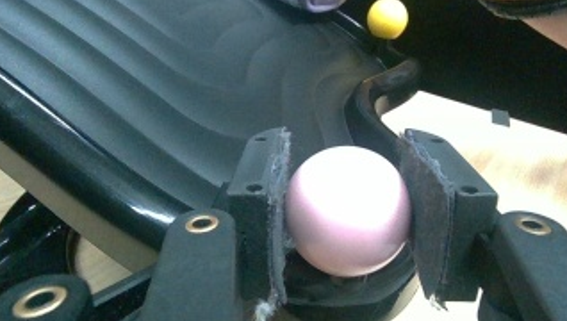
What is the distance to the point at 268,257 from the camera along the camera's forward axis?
0.247 feet

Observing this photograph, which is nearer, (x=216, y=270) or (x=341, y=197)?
(x=216, y=270)

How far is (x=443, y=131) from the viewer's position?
432 mm

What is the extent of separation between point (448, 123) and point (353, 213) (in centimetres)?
41.1

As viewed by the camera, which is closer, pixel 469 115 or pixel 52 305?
pixel 52 305

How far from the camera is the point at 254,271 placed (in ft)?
0.25

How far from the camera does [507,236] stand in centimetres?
6.3

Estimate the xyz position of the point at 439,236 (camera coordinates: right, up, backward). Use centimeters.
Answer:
(3.0, -1.5, -7.3)

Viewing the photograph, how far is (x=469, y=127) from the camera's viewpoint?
44.4 cm

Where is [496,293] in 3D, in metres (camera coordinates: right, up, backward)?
(0.037, -0.023, -0.065)

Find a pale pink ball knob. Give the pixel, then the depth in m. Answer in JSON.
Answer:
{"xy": [346, 209], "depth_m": 0.083}

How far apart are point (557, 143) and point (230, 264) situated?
482mm

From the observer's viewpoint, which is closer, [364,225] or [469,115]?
[364,225]

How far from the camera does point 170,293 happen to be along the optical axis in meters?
0.06

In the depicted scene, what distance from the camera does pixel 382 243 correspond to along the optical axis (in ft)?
0.27

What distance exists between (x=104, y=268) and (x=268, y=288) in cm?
21.3

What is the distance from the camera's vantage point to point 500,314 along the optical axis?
0.211 feet

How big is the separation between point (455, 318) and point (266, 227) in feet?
0.68
